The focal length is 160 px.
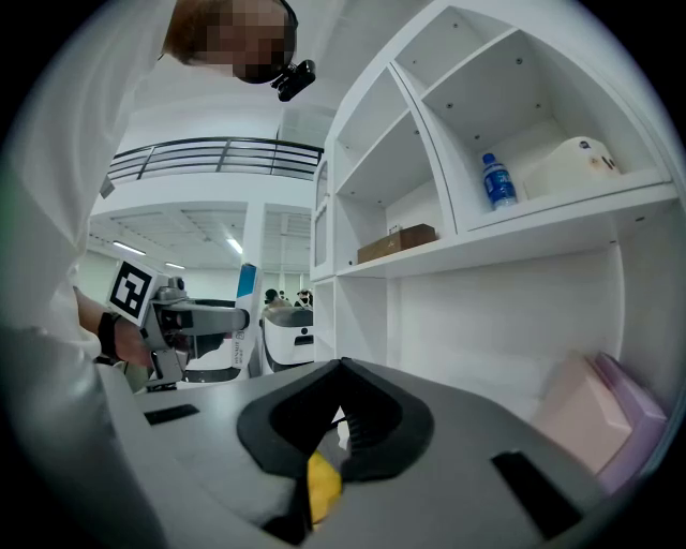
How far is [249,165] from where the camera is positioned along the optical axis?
6.870 ft

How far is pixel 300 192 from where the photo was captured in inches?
84.41

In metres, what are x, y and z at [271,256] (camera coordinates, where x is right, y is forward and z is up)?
(-1.787, 3.813, 0.470)

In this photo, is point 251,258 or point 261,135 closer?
point 251,258

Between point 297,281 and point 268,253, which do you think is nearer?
point 268,253

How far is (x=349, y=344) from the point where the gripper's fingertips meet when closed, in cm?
48.0

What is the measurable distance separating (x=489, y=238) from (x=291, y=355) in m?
1.314

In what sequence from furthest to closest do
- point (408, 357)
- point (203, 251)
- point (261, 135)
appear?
point (203, 251) > point (261, 135) > point (408, 357)

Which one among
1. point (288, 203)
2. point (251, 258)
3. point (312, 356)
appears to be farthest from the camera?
point (288, 203)

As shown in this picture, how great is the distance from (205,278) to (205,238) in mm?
1414

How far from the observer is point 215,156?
1882 mm

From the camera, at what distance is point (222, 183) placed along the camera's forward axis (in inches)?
69.02

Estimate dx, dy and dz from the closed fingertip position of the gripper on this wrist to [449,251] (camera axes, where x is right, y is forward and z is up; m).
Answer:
(0.176, 0.122, 0.092)

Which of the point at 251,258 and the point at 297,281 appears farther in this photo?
the point at 297,281

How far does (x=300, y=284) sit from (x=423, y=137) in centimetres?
444.3

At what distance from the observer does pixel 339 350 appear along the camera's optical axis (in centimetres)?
52.6

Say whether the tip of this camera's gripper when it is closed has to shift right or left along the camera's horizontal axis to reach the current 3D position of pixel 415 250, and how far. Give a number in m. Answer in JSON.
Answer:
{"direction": "right", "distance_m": 0.131}

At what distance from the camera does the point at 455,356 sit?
16.04 inches

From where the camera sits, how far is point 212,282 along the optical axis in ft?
12.583

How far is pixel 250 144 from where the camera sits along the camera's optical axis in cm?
213.4

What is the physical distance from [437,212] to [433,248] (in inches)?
13.15

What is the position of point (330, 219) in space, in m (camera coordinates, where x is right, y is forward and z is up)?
(-0.048, 0.591, 0.214)

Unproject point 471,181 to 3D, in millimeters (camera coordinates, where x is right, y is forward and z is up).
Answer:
(235, 226, 173)

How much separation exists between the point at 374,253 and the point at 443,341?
1.201 ft

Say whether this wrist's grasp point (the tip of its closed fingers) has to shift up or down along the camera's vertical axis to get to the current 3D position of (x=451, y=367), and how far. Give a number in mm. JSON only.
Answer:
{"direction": "down", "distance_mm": 235}

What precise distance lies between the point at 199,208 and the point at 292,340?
95.59 inches

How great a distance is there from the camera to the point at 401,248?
37.1 cm
